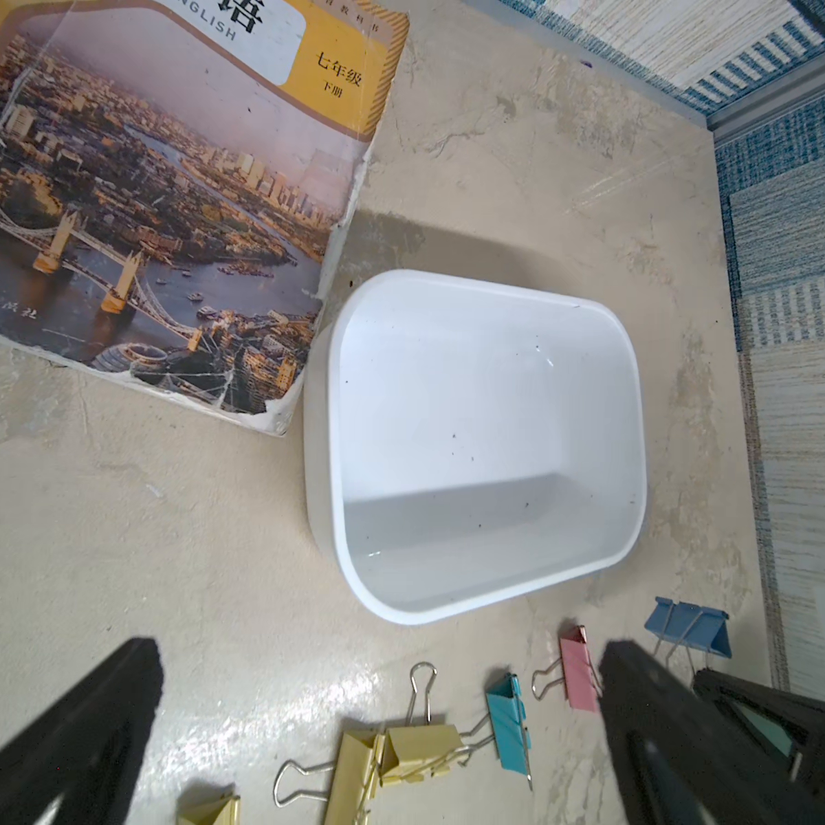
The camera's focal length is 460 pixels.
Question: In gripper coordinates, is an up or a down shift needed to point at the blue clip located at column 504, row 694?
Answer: Down

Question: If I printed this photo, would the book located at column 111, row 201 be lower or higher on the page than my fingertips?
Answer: Higher

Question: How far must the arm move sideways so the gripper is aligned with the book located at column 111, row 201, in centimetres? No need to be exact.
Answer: Left: 12 centimeters

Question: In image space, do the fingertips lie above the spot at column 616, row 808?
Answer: Yes

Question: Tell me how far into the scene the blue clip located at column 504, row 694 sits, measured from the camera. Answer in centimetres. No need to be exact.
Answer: 33 centimeters

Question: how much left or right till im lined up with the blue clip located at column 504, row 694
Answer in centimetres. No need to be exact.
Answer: Right: 9 centimeters

